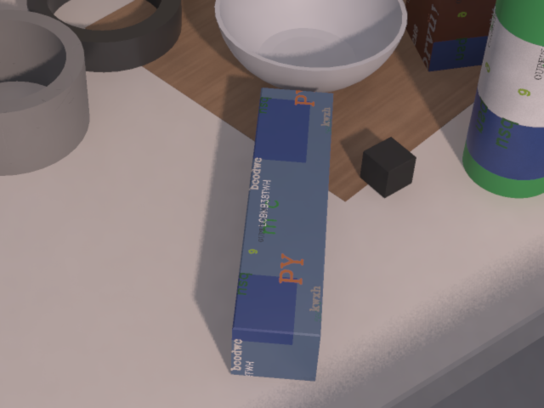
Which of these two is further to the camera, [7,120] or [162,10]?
[162,10]

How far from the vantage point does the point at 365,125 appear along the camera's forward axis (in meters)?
0.725

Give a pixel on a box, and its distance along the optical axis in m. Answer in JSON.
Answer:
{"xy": [284, 239], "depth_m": 0.603}

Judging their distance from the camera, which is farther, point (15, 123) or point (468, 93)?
point (468, 93)

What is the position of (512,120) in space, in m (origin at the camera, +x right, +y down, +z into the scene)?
(0.133, -0.046, 0.647)

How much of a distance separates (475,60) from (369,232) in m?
0.172

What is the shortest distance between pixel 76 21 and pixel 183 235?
210 mm

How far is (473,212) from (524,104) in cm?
7.4

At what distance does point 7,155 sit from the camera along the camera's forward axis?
0.670 meters

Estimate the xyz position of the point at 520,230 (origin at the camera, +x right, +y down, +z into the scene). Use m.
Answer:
(0.142, 0.015, 0.668)

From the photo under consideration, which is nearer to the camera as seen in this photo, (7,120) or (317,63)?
(7,120)

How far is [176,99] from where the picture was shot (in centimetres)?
73.5

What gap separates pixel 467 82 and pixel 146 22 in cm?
21.2

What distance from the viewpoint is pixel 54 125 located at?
2.203ft

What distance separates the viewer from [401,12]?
29.05 inches

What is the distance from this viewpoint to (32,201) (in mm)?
668

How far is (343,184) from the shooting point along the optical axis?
2.254ft

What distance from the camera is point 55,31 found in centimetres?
70.1

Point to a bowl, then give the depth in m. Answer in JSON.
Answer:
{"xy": [311, 39], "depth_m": 0.777}
